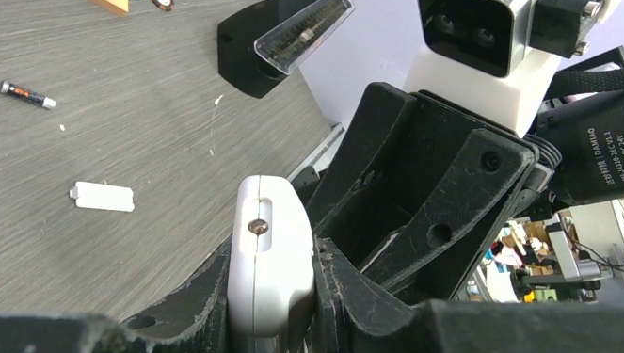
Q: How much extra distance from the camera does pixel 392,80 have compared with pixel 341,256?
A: 0.679 m
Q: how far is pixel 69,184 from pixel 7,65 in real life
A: 0.115 m
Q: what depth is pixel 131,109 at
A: 0.434 m
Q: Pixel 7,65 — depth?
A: 0.338 m
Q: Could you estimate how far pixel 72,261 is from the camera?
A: 0.330 m
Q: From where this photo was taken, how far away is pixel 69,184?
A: 0.349 m
